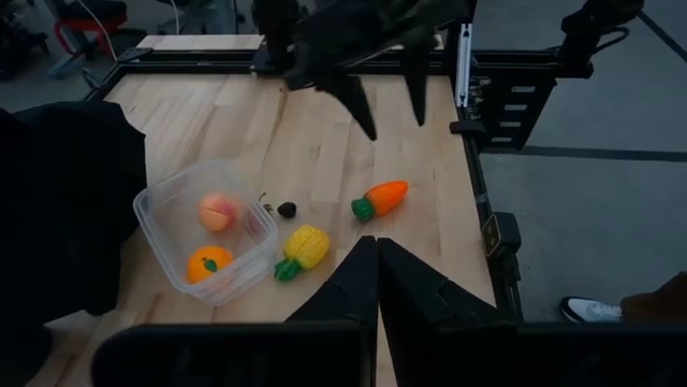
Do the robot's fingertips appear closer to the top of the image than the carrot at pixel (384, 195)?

No.

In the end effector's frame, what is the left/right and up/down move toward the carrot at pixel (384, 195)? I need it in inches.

Right: 1.7 in, then down: 4.3 in.

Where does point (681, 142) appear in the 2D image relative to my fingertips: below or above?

Above.

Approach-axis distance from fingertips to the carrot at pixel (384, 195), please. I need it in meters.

Around 0.360 m.

